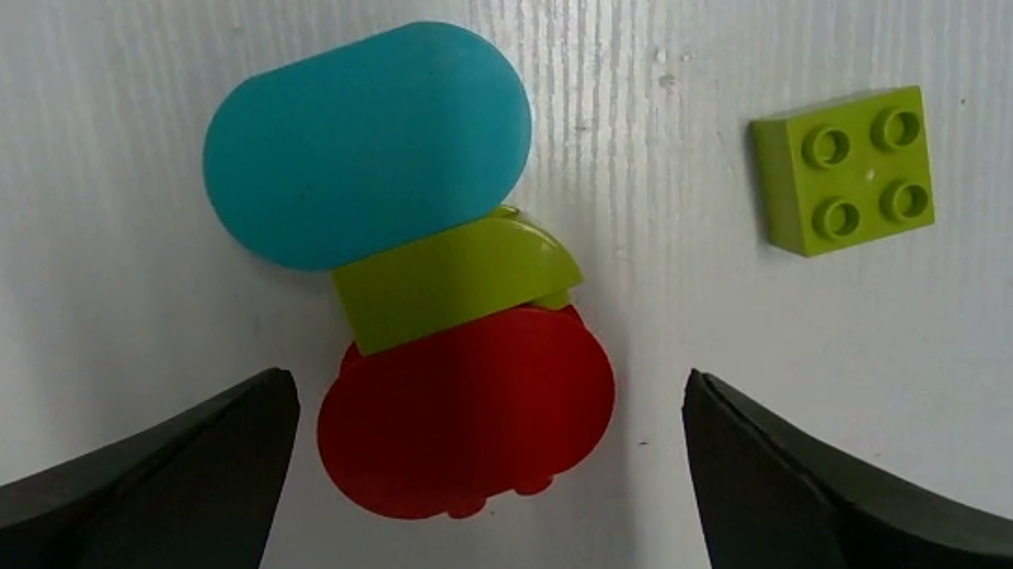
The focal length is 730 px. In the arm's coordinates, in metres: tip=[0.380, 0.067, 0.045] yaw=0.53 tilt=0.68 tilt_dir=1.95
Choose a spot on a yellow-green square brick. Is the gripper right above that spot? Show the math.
Yellow-green square brick: at (842, 164)
Spot straight below the gripper: (487, 385)
Error right in the image ≈ 0.078 m
Error up in the image ≈ 0.046 m
Image right, in the arm's axes = (cos(yaw), sin(yaw)) = (cos(0.53), sin(0.53)) = (0.863, 0.506)
Image up, in the arm's axes = (-sin(yaw), cos(yaw)) = (-0.506, 0.863)
Move = error right × image right + error up × image up = 0.078 × (0.863, 0.506) + 0.046 × (-0.506, 0.863) = (0.044, 0.079) m
Target = tip + move = (0.380, 0.067) + (0.044, 0.079) = (0.424, 0.146) m
Distance to move = √(0.044² + 0.079²) = 0.090 m
Lined up (within 0.02 m)? 0.090 ≥ 0.02, so no
